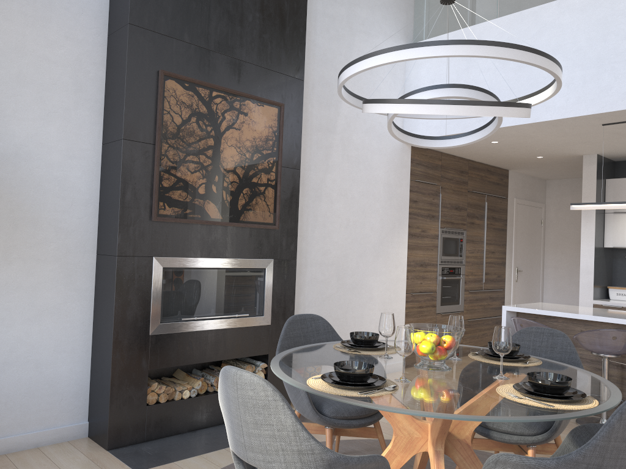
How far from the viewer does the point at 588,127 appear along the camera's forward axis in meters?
4.90

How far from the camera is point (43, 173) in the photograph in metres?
3.38

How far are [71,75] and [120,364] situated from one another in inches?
73.9

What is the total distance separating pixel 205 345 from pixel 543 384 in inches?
96.0

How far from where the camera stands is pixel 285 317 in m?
4.32

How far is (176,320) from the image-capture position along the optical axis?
3.68 m

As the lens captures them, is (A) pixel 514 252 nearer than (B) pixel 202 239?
No

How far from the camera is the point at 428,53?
6.78ft

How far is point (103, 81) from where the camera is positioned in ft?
11.9

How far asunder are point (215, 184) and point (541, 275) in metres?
6.12

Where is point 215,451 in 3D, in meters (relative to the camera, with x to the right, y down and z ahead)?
(-0.61, 1.37, 3.41)

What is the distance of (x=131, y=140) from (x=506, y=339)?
250 centimetres

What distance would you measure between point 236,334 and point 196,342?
34cm

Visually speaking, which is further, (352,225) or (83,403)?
(352,225)

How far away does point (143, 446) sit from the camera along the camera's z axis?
11.3 feet

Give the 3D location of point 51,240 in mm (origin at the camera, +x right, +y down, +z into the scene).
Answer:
(-1648, 37, 3411)

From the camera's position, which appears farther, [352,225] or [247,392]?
[352,225]

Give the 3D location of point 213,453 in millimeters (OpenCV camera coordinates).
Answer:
(-618, 1364, 3374)

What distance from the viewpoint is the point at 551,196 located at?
27.1ft

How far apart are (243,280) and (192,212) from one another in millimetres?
672

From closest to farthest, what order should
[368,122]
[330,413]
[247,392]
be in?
[247,392]
[330,413]
[368,122]

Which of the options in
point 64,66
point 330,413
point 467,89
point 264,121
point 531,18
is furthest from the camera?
point 531,18

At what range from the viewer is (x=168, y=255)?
3.62 metres
